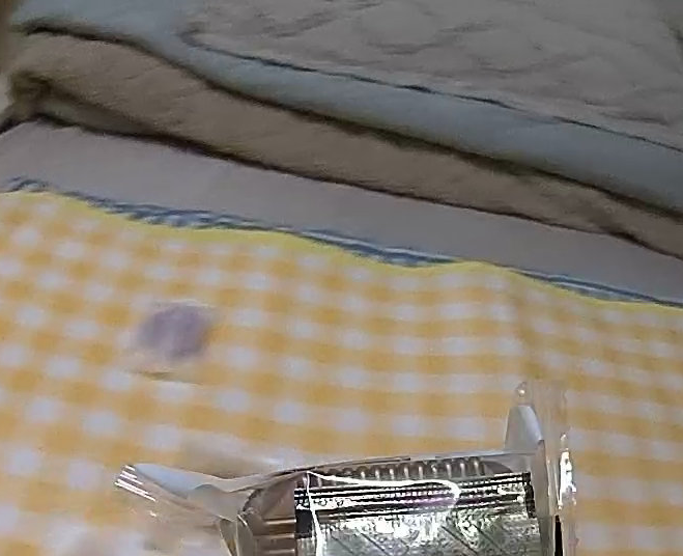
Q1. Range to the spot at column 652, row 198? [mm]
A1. 647 millimetres

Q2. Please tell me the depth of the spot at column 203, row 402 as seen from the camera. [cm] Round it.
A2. 37 centimetres

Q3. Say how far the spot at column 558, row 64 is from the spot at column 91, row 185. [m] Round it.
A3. 0.51 metres

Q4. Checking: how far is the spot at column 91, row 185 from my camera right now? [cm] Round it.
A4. 58 centimetres

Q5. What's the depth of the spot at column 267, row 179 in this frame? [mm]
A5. 648 millimetres

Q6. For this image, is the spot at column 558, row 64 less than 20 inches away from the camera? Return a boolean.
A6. false

